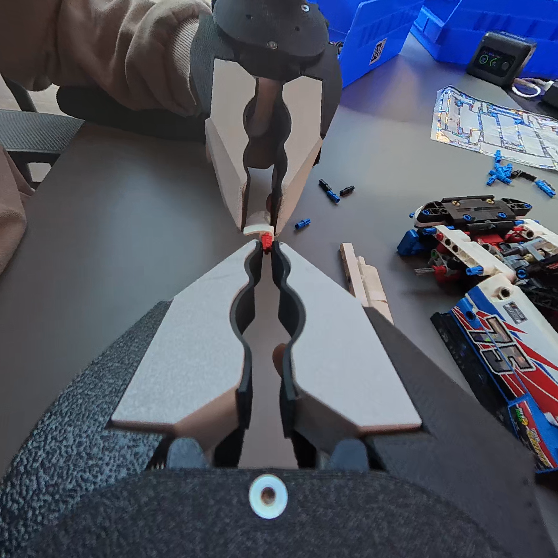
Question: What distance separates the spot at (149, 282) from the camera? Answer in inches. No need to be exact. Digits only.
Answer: 9

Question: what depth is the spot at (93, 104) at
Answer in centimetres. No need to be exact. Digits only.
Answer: 32

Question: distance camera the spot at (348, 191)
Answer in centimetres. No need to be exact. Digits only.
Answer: 30

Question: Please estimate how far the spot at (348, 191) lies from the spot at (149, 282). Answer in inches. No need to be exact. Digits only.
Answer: 8

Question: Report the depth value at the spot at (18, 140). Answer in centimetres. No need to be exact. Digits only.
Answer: 39

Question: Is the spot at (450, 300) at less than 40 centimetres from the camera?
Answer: yep

